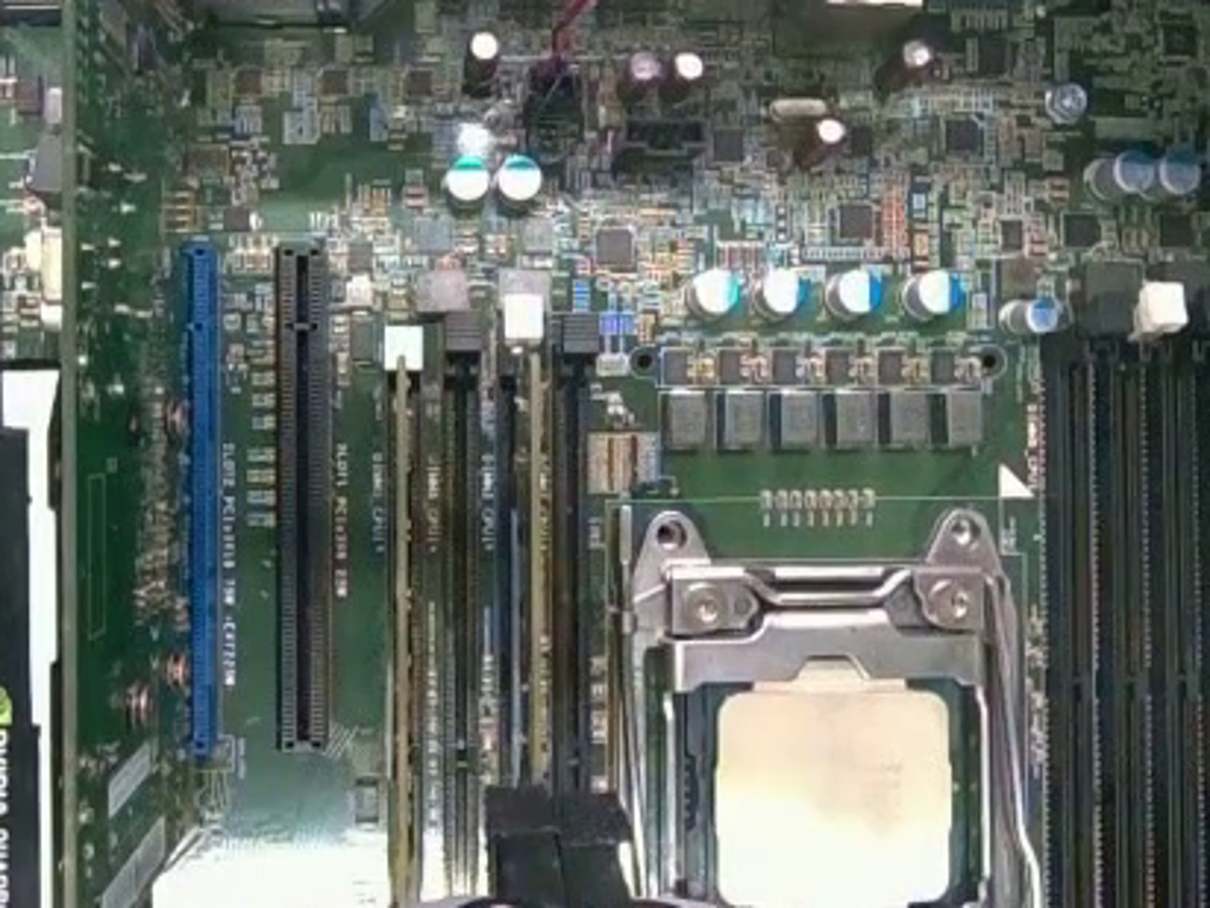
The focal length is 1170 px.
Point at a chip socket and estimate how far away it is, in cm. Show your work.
Pixel: (835, 759)
Endpoints: (641, 740), (1026, 740)
Span in pixels = 1026 - 641 = 385 px
Real span ≈ 7.1 cm
Depth = focal length * real span / span in pixels = 1170 * 7.1 / 385 = 21.6 cm
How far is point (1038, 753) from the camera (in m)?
0.219
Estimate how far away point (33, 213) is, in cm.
21.4
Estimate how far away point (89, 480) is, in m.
0.149
